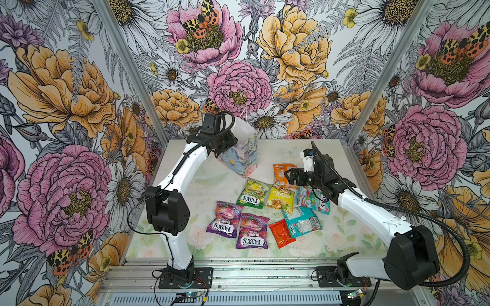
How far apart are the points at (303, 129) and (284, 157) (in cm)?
22.3
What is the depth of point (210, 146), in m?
0.635
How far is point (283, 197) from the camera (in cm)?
95.2
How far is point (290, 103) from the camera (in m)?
1.077
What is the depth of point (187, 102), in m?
1.064
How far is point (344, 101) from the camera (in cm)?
106.6
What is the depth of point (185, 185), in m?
0.535
